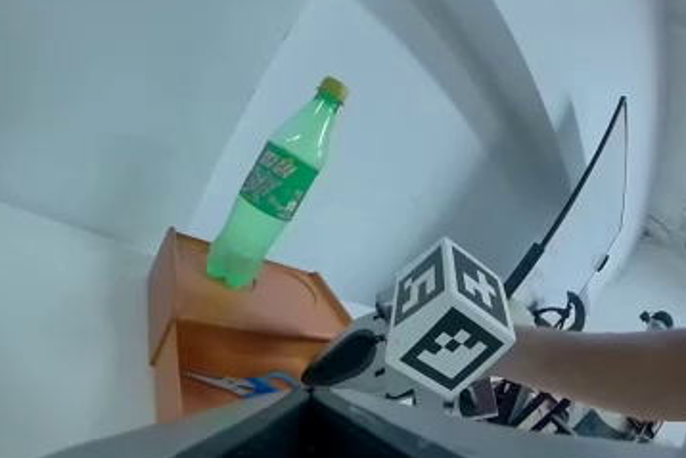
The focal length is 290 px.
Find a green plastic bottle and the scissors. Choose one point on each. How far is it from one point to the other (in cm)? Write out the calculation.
Green plastic bottle: at (280, 181), depth ≈ 26.5 cm
Scissors: at (242, 386), depth ≈ 27.6 cm
Difference across the image ≈ 20.7 cm
Depth difference = 27.6 - 26.5 = 1.1 cm
Distance = sqrt(difference across the image^2 + depth difference^2) = sqrt(20.7^2 + 1.1^2) = 20.7 cm
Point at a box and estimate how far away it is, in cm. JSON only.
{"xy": [207, 328], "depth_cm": 25.6}
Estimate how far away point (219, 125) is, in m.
0.35
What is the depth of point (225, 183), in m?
0.59
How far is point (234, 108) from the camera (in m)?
0.35
